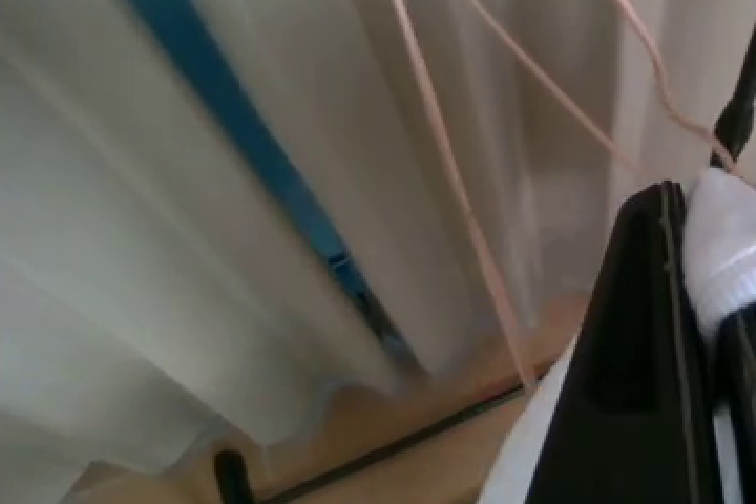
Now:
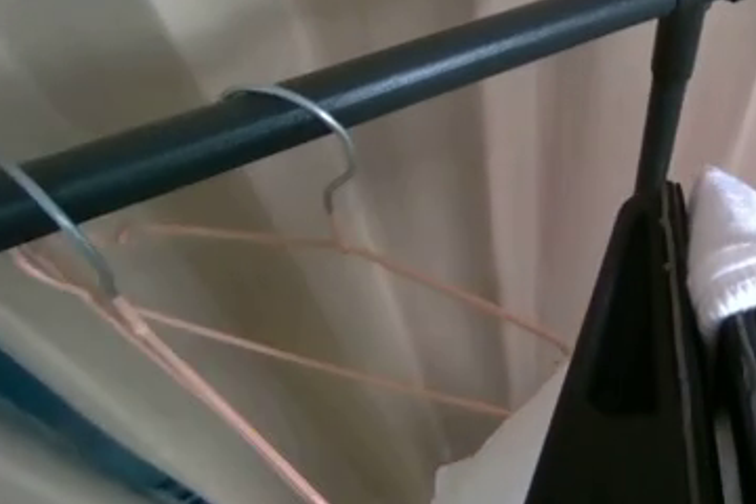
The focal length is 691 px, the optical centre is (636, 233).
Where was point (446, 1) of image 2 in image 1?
out of view
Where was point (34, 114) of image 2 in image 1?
out of view
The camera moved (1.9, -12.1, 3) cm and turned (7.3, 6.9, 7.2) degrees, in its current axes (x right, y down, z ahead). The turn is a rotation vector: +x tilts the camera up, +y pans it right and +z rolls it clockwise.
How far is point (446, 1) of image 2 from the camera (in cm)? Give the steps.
In image 1: out of view, so can't triangulate
Depth ≈ 49.8 cm
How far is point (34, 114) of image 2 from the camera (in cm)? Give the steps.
In image 1: out of view, so can't triangulate
Depth ≈ 38.5 cm
